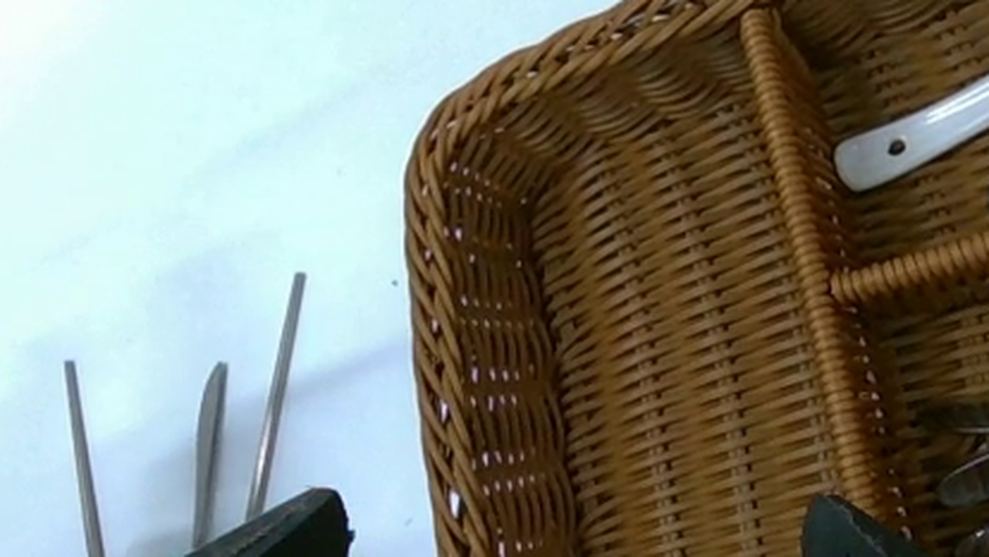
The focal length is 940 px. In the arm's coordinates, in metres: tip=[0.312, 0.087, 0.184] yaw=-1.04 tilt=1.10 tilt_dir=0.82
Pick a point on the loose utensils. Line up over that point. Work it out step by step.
Loose utensils: pixel (206, 450)
Going straight down, the gripper lands at: (845, 524)
Offset right in the picture: about -0.291 m
Offset up in the picture: about 0.034 m
Picture right, in the arm's axes = (cos(yaw), sin(yaw)) = (cos(-1.04), sin(-1.04)) = (0.506, -0.862)
Picture up, in the arm's axes = (-sin(yaw), cos(yaw)) = (0.862, 0.506)
Move = offset right * picture right + offset up * picture up = -0.291 * (0.506, -0.862) + 0.034 * (0.862, 0.506) = (-0.118, 0.268) m
Target = tip + move = (0.312, 0.087) + (-0.118, 0.268) = (0.194, 0.355) m
Distance to move = sqrt((-0.118)^2 + 0.268^2) = 0.293 m
Lined up already (within 0.02 m)? 0.293 >= 0.02, so no
